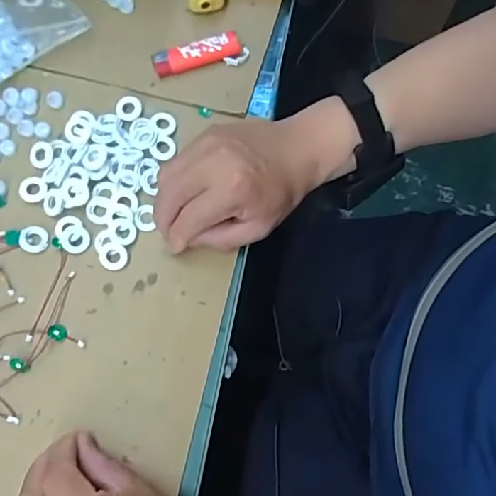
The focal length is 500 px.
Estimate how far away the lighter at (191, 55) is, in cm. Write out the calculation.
Endpoints: (153, 67), (241, 43)
Real size ≈ 8.4 cm
Size in the image = √((241 - 153)² + (67 - 43)²) = 91 px
Depth = focal length · real size / size in the image = 500 · 8.4 / 91 = 46.2 cm
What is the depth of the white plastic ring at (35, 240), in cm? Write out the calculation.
Endpoints: (18, 240), (49, 240)
Real size ≈ 2.6 cm
Size in the image = 49 - 18 = 31 px
Depth = focal length · real size / size in the image = 500 · 2.6 / 31 = 41.9 cm
